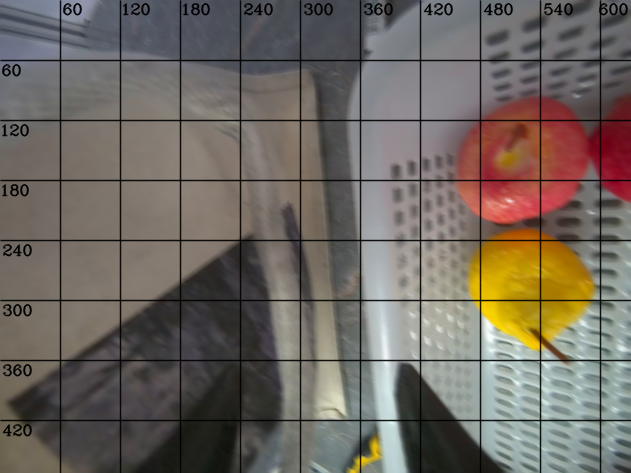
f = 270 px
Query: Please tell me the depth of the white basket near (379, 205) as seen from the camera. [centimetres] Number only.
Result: 12.0
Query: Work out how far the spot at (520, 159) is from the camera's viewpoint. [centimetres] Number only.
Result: 12.2
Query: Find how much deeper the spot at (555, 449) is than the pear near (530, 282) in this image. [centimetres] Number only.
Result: 6.0
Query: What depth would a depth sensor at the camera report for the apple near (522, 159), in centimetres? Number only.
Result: 12.1
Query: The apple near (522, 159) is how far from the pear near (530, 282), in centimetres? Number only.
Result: 5.7
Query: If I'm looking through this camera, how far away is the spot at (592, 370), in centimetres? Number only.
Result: 16.8
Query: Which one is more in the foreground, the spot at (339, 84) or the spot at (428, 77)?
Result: spot at (428, 77)
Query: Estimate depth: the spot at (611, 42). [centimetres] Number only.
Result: 9.3
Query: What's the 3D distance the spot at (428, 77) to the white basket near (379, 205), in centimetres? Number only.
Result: 5.2
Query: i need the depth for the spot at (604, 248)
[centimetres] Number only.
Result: 14.9
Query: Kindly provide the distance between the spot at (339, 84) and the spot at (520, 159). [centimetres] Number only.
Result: 15.4
